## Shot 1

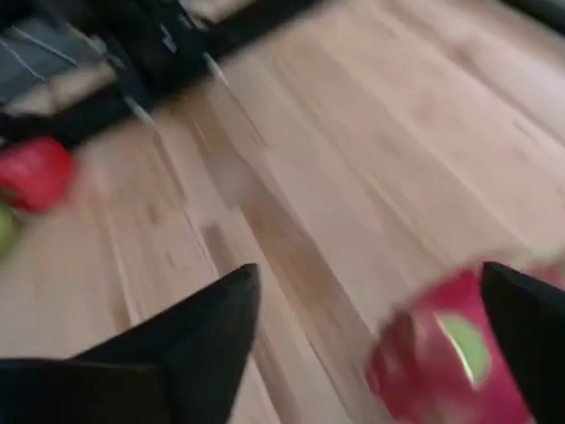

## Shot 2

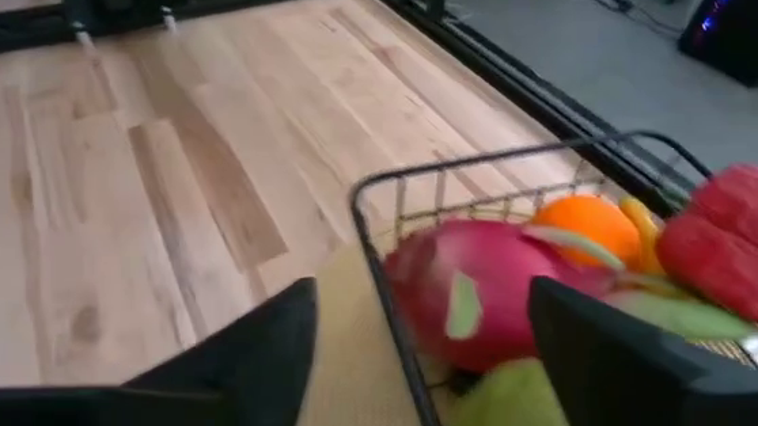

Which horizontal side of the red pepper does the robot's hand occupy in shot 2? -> Left
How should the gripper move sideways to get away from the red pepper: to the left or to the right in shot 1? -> Right
